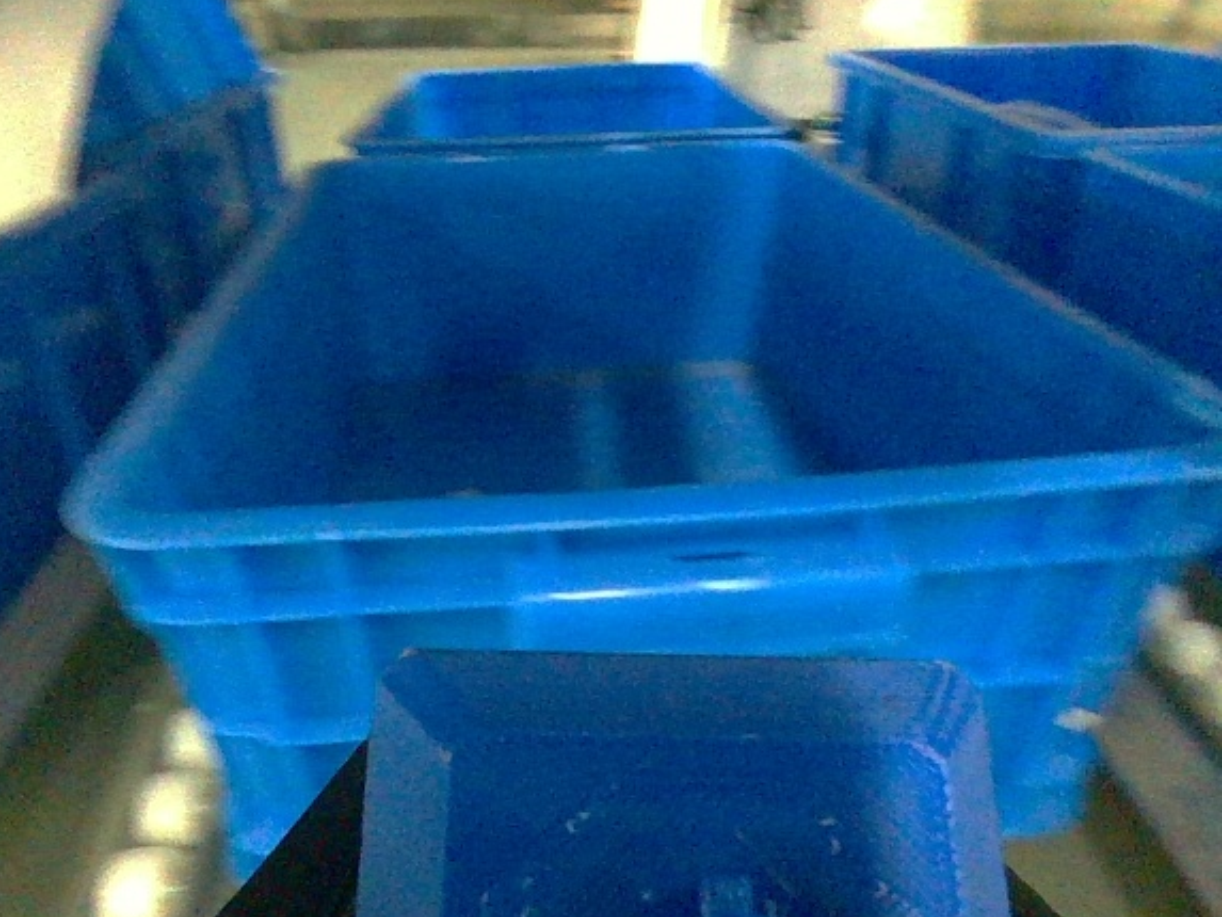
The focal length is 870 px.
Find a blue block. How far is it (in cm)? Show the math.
Location: (613, 834)
Edge pixels: (365, 833), (997, 833)
Span in the image = 997 - 365 = 632 px
Real span ~ 4.6 cm
Distance from the camera = focal length * real span / span in the image = 870 * 4.6 / 632 = 6.3 cm
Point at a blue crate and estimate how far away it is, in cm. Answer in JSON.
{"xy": [689, 397], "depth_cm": 59.3}
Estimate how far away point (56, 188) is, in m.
0.475
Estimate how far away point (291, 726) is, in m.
0.243
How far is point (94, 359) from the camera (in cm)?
50.1
